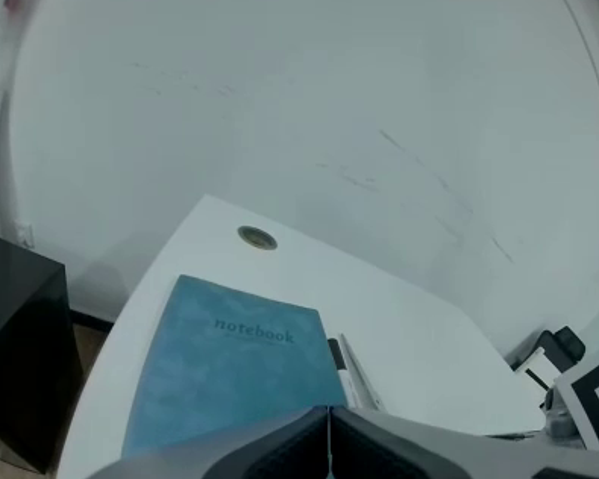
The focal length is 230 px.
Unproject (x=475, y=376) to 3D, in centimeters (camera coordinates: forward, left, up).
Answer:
(30.9, -33.7, -24.8)

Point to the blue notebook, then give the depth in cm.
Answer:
(228, 369), 13.9 cm

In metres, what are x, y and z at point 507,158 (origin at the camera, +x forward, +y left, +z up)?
(0.679, -0.763, 0.355)

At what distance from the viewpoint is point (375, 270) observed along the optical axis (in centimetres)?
53.9

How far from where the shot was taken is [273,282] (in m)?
0.28

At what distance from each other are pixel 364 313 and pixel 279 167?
1.512 ft

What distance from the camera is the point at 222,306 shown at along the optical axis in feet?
0.63

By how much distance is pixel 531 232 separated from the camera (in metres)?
0.85

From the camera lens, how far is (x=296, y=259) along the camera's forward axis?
14.71 inches

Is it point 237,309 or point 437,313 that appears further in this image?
point 437,313

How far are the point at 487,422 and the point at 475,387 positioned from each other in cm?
7.8

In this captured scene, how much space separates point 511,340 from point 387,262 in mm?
1594

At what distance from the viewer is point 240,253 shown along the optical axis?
307mm

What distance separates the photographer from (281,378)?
0.491 feet

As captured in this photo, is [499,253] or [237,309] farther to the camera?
[499,253]

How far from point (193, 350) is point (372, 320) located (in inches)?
10.12

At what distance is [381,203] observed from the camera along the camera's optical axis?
28.09 inches
